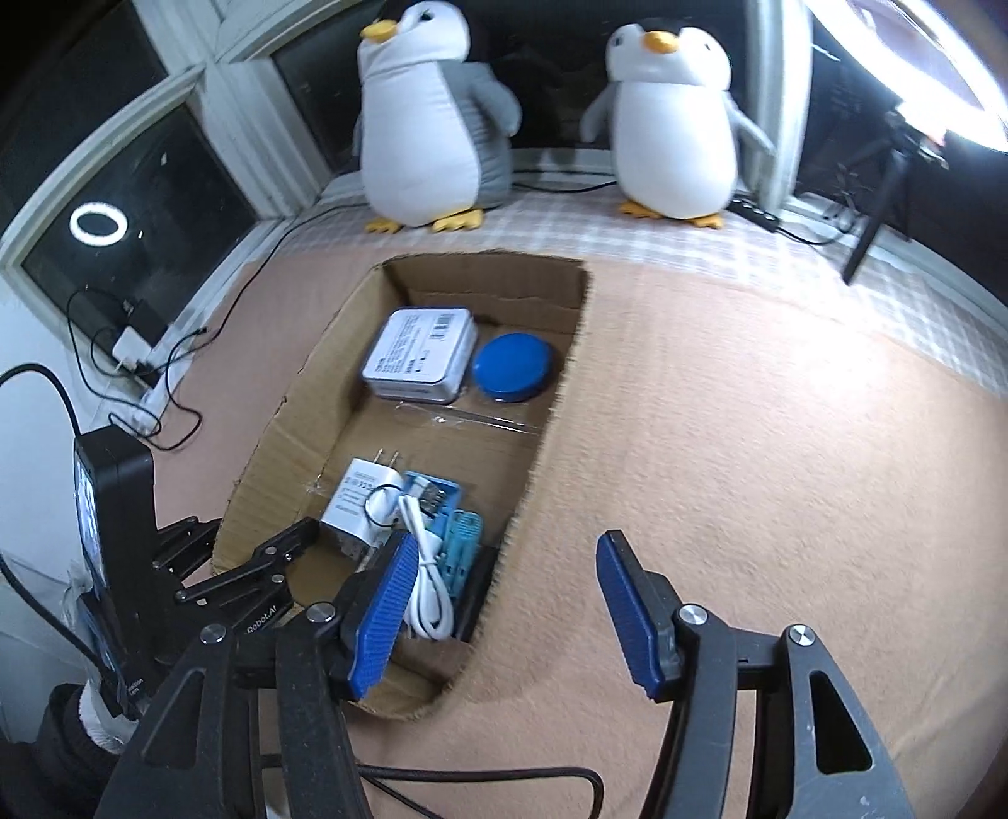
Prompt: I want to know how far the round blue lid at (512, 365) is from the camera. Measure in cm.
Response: 24.4

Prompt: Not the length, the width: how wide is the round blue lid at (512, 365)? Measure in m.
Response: 0.050

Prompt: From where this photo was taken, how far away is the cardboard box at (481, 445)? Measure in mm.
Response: 243

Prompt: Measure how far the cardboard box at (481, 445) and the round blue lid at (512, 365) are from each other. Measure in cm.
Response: 5.4

